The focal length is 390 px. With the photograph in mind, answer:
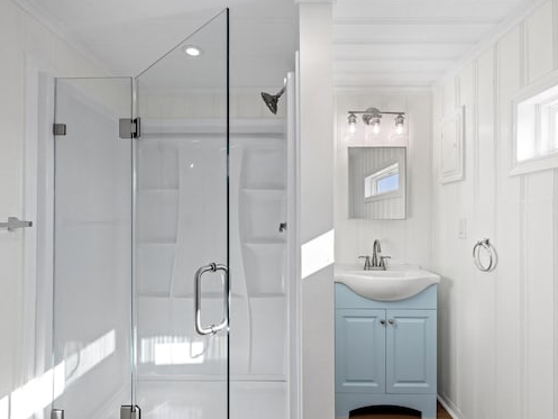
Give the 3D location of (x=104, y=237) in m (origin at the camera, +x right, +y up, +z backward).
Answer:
(-0.97, -0.16, -2.16)

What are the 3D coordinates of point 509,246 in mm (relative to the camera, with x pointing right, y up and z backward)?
(1180, -191, -1964)

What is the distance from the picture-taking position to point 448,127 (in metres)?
2.70

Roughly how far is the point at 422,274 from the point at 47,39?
2602 mm

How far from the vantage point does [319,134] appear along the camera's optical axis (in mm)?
1774

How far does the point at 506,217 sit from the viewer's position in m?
1.99

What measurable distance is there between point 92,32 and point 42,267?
129 cm

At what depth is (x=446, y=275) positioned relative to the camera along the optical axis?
2.74 meters

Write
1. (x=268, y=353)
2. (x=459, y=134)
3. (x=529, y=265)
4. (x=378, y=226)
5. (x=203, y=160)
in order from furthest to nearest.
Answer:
1. (x=378, y=226)
2. (x=459, y=134)
3. (x=268, y=353)
4. (x=529, y=265)
5. (x=203, y=160)

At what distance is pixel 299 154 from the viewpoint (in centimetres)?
178

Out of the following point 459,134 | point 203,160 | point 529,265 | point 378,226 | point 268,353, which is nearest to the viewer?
point 203,160

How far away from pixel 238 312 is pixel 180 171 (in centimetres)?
93

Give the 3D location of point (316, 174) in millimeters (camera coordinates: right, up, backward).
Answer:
(169, 158, -1766)

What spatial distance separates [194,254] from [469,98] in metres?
1.97

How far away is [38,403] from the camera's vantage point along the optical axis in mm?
1886

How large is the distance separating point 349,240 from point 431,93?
4.35ft

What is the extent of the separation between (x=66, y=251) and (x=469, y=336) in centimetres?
238

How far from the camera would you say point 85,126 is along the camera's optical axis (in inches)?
83.5

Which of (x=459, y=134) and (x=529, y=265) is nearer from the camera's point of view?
(x=529, y=265)

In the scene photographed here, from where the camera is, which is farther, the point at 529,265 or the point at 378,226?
the point at 378,226

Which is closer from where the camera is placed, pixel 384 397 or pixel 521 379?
pixel 521 379

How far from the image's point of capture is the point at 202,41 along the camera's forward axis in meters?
1.49

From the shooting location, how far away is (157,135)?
1.61 m
